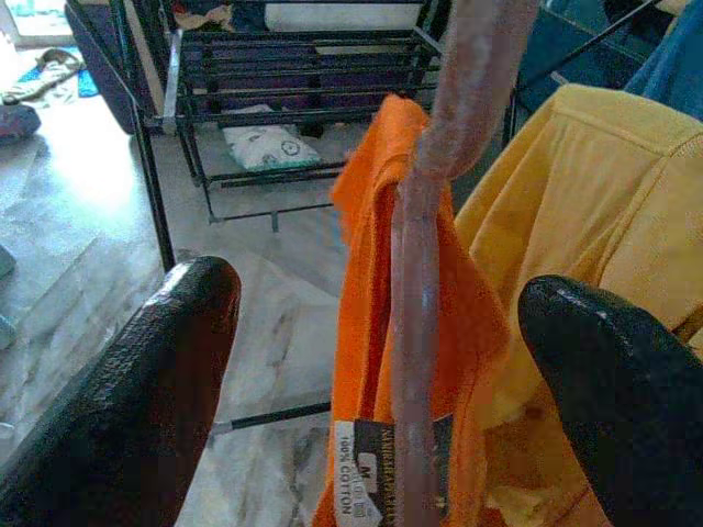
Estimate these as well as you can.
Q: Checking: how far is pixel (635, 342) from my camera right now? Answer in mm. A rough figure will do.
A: 68
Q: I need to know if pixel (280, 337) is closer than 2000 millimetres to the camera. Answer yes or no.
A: Yes
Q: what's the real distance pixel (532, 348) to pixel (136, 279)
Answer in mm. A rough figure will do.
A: 1054
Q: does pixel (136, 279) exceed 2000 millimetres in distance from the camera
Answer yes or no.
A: No
